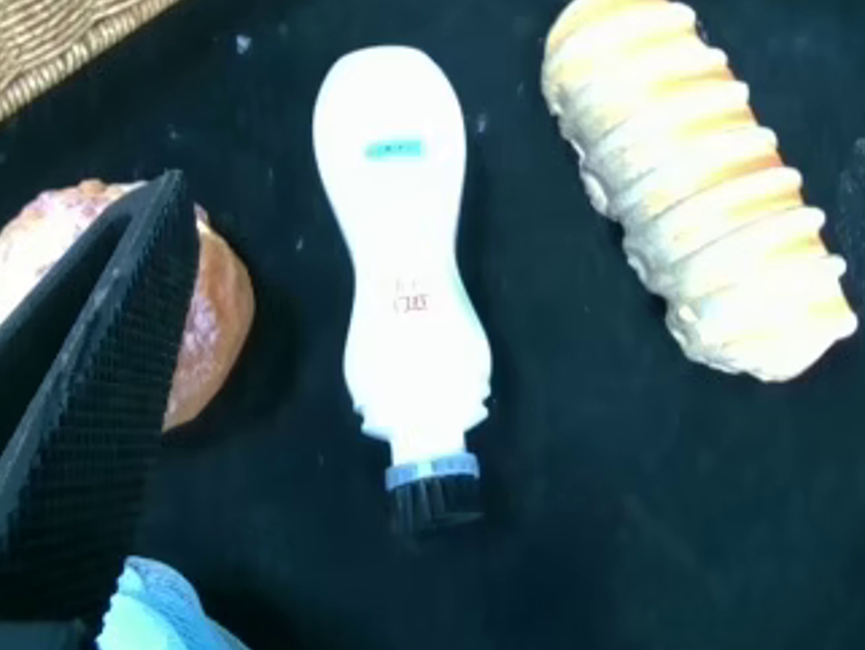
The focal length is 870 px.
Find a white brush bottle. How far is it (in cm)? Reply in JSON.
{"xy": [389, 117], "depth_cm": 27.3}
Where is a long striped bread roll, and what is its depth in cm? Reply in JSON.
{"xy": [688, 179], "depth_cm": 27.6}
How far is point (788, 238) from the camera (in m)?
0.271
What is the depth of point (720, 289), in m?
0.265
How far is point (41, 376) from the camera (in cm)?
8.9
